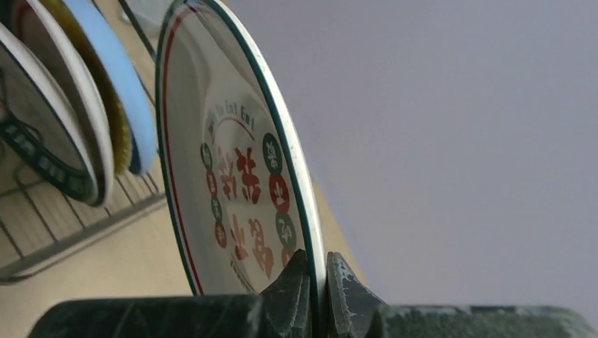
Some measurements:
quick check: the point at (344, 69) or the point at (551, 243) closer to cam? The point at (551, 243)
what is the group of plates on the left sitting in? they're sitting in a wire rack.
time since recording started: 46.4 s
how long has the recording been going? it's been going for 46.4 seconds.
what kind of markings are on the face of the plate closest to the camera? it has red and green characters and round dots printed on it, with coloured lines around the rim.
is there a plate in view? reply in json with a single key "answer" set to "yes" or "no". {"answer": "yes"}
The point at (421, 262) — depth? Approximately 77.5 cm
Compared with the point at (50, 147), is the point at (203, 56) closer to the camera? Yep
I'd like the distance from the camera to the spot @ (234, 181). Approximately 18.2 cm
